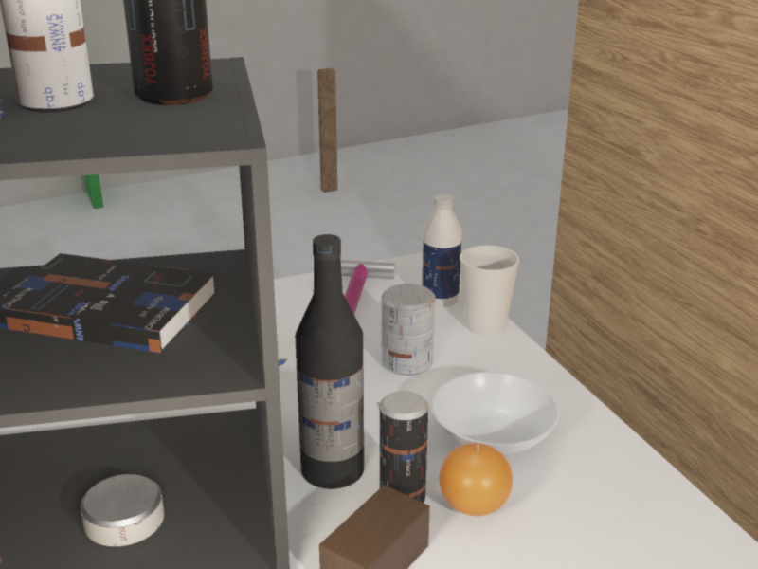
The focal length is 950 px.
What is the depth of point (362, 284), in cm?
152.5
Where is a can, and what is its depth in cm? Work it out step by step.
Position in the image: (407, 329)
Endpoints: (407, 284), (407, 375)
Span in pixels = 375 - 284 = 91 px
Actual span ≈ 12.6 cm
Depth = focal length × actual span / span in pixels = 950 × 12.6 / 91 = 131.5 cm
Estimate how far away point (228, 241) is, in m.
3.19
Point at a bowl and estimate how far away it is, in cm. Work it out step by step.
Position in the image: (496, 411)
Endpoints: (433, 396), (554, 426)
Span in pixels = √((554 - 433)² + (426 - 396)²) = 125 px
Actual span ≈ 15.5 cm
Depth = focal length × actual span / span in pixels = 950 × 15.5 / 125 = 117.8 cm
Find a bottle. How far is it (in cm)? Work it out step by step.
Position in the image: (330, 376)
Endpoints: (295, 363), (363, 360)
Span in pixels = √((363 - 295)² + (363 - 360)²) = 68 px
Actual span ≈ 7.4 cm
Depth = focal length × actual span / span in pixels = 950 × 7.4 / 68 = 103.4 cm
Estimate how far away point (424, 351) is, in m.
1.30
